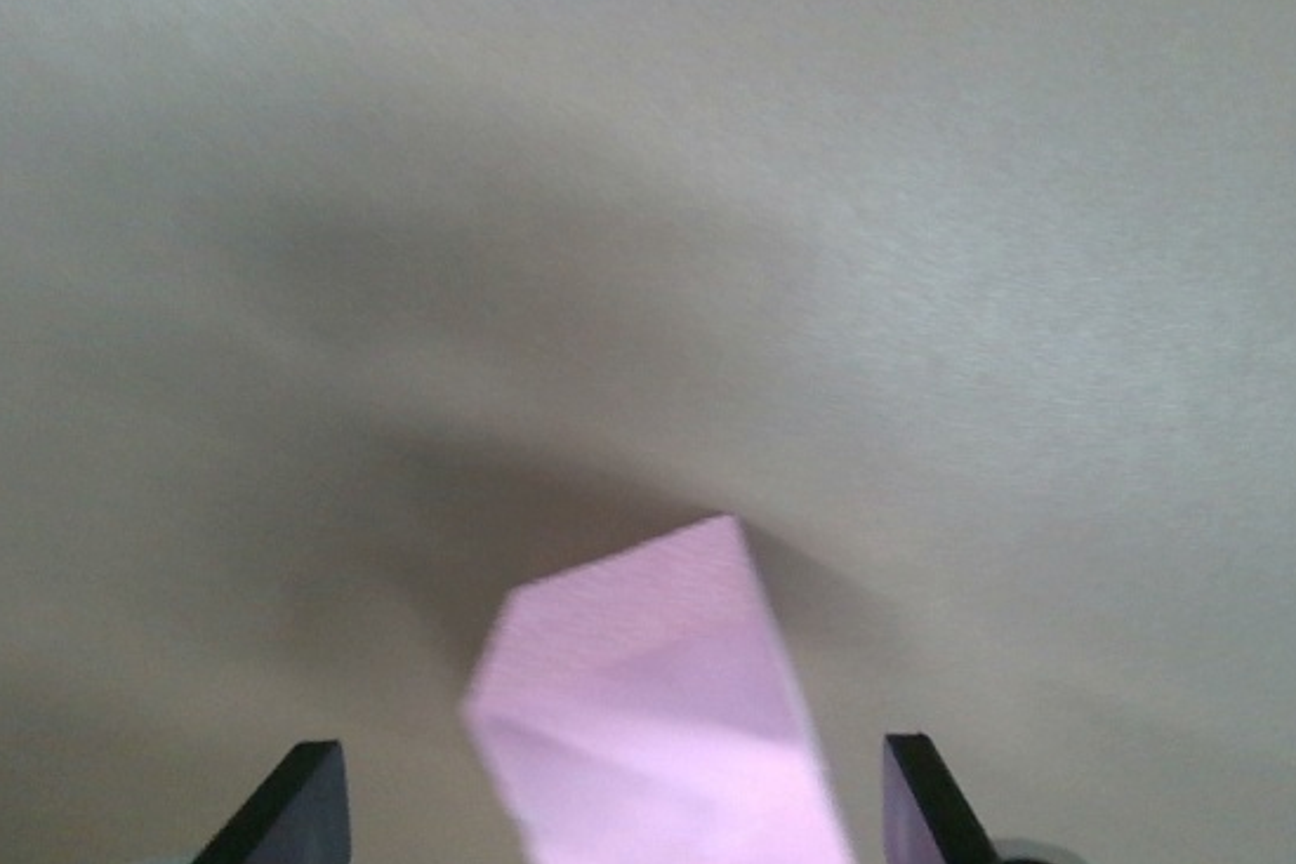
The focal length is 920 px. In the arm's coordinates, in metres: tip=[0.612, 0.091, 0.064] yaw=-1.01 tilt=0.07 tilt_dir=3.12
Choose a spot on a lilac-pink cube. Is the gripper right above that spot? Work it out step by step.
Lilac-pink cube: at (632, 709)
Going straight down, the gripper lands at: (621, 727)
Error right in the picture ~ 0.003 m
Error up in the picture ~ 0.004 m
Picture right, in the arm's axes = (cos(yaw), sin(yaw)) = (cos(-1.01), sin(-1.01)) = (0.532, -0.847)
Picture up, in the arm's axes = (-sin(yaw), cos(yaw)) = (0.847, 0.532)
Move = error right * picture right + error up * picture up = 0.003 * (0.532, -0.847) + 0.004 * (0.847, 0.532) = (0.005, 0.000) m
New position = tip + move = (0.612, 0.091) + (0.005, 0.000) = (0.617, 0.091) m
Length of the move = sqrt(0.005**2 + 0.000**2) = 0.005 m
Lined up (within 0.02 m)? 0.005 < 0.02, so yes
